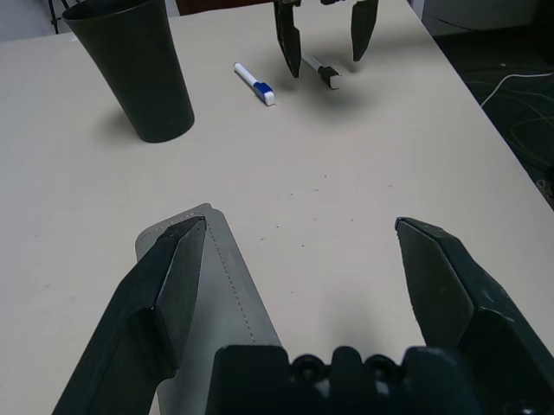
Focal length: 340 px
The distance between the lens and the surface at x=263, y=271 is 20.9 centimetres.
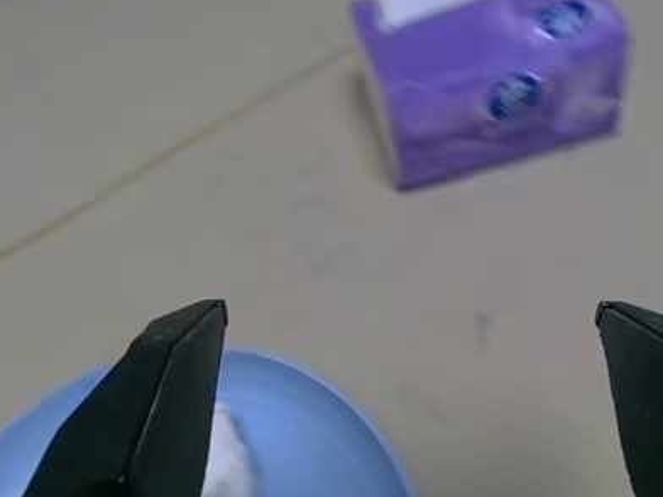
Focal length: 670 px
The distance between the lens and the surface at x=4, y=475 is 26.5 centimetres.
